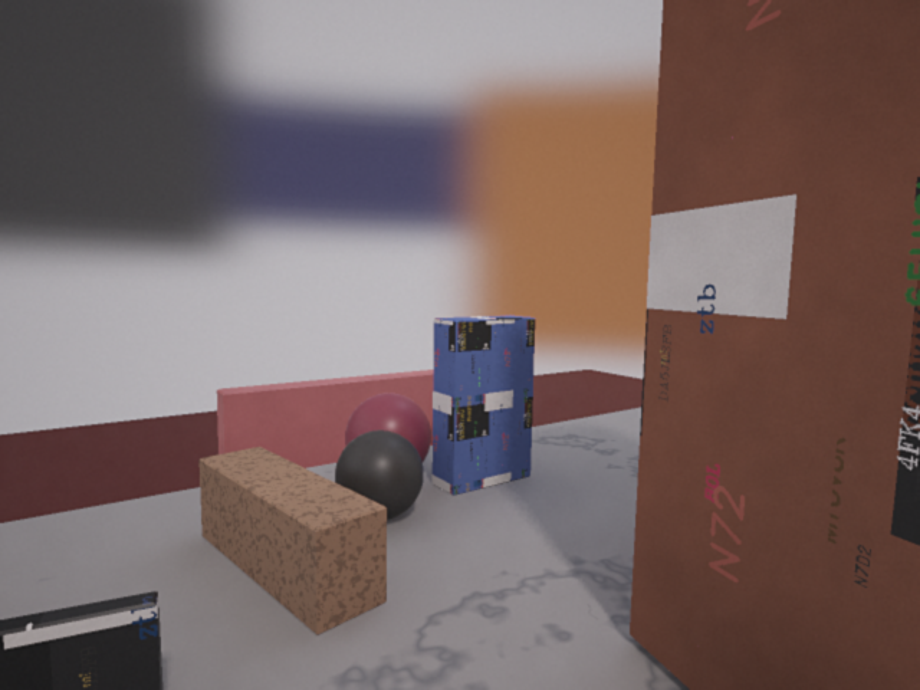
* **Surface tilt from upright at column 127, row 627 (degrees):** 0 deg
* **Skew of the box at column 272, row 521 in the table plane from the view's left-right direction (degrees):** 45 deg
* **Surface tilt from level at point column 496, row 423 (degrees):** 90 deg
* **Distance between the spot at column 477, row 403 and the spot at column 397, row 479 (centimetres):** 8.1 centimetres
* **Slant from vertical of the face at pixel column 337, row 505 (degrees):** 90 deg
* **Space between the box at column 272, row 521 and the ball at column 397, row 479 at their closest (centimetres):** 2.5 centimetres
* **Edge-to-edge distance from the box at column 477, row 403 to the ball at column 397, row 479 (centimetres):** 2.8 centimetres
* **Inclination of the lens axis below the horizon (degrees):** 7 deg
